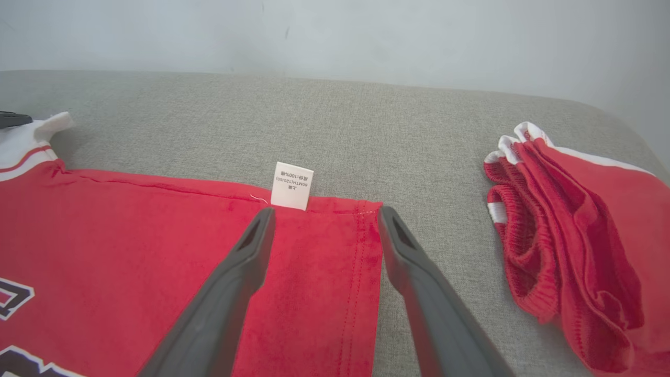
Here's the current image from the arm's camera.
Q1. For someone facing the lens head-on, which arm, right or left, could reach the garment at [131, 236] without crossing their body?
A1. Right.

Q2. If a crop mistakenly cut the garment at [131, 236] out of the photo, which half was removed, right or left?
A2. Left.

